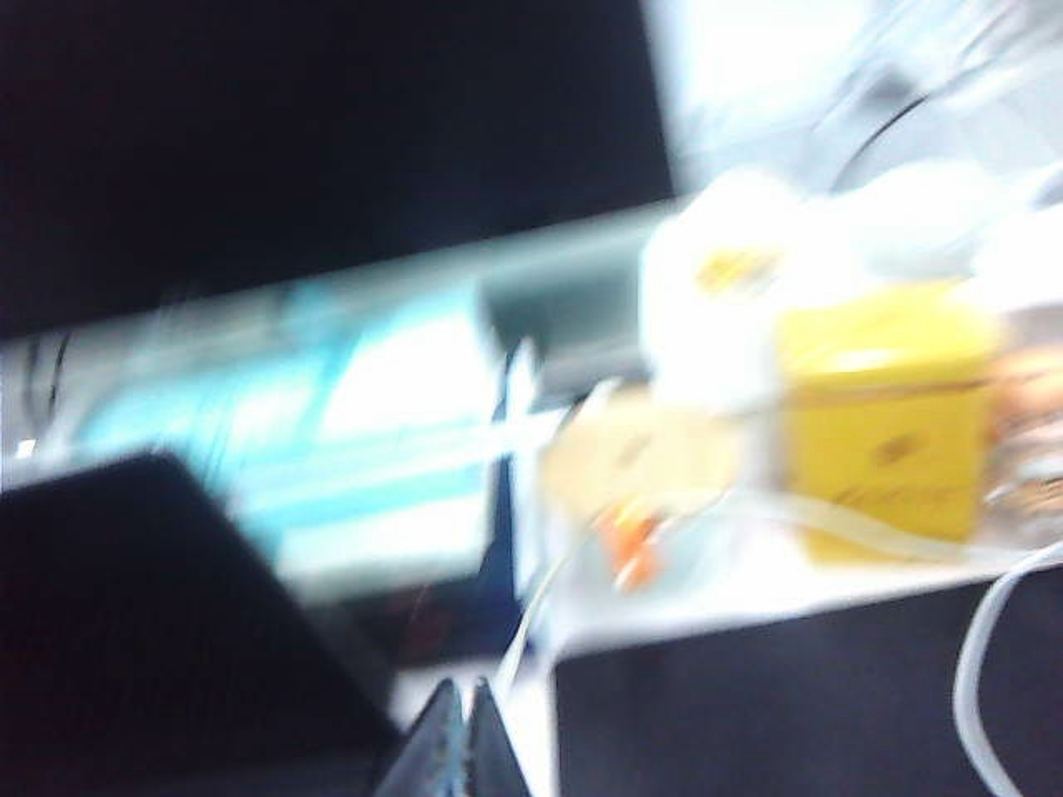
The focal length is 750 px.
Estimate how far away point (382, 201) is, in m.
0.35
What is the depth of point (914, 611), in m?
0.37
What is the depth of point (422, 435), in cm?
39.2
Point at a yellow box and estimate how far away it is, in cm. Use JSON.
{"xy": [884, 369], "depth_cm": 32.3}
